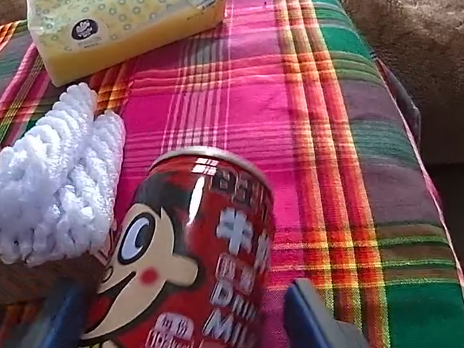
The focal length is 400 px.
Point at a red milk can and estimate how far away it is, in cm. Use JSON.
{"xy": [188, 283], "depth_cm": 10.3}
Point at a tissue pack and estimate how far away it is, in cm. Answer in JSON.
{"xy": [123, 15], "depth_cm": 23.5}
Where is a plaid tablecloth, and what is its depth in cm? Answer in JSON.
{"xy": [286, 118], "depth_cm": 19.6}
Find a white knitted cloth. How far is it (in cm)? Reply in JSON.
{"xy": [51, 196], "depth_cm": 10.7}
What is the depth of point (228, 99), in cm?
21.6
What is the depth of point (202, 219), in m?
0.113
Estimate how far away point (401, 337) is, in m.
0.119
